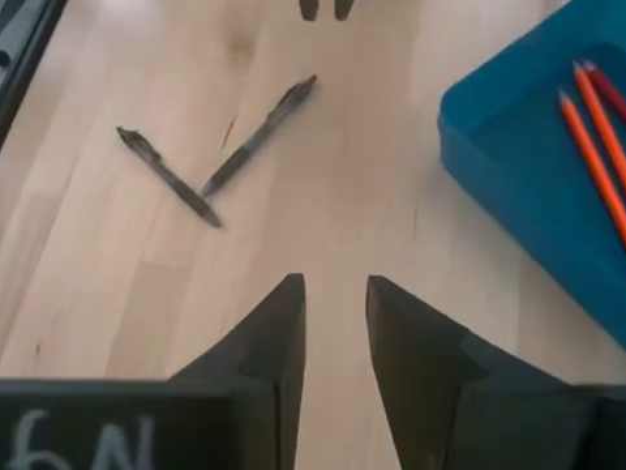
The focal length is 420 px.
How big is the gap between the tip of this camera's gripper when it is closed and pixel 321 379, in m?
0.198

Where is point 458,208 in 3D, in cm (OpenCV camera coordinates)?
(10.6, -2.0, 31.6)

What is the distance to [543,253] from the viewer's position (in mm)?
280

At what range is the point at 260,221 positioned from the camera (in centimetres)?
33.3

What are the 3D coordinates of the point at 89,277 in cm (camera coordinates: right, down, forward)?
(-18.4, 3.5, 33.7)

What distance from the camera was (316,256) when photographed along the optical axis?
0.319 m

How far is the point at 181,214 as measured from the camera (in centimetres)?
34.4

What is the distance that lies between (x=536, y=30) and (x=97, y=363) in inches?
15.20

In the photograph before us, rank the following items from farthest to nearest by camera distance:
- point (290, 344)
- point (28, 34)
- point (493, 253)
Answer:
1. point (28, 34)
2. point (493, 253)
3. point (290, 344)

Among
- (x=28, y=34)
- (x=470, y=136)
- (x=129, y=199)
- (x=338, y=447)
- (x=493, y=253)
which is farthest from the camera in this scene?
(x=28, y=34)

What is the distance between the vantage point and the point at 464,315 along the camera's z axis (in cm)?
29.3

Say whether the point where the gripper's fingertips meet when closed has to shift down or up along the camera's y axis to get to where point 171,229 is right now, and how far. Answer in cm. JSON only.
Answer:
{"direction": "up", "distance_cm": 2.3}

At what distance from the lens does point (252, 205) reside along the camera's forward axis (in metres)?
0.338

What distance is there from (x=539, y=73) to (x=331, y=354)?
260 millimetres

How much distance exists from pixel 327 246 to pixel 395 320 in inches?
9.33

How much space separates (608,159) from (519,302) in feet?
0.404

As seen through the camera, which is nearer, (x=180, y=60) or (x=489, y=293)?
(x=489, y=293)

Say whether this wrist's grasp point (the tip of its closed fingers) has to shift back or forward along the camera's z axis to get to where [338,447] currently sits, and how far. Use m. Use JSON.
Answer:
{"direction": "forward", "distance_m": 0.167}

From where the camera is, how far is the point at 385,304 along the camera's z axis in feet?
0.292

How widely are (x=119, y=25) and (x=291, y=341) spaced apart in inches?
18.21

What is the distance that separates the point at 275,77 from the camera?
374 mm

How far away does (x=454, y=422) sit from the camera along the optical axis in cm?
6.3

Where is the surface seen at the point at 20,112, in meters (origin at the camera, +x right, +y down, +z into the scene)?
(-0.294, -0.122, 0.404)

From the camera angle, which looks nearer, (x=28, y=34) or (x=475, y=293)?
(x=475, y=293)

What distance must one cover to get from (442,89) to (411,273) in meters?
0.155

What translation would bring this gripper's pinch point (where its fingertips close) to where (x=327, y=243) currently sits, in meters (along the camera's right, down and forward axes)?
(0.006, -0.012, 0.211)

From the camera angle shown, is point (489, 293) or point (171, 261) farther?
point (171, 261)
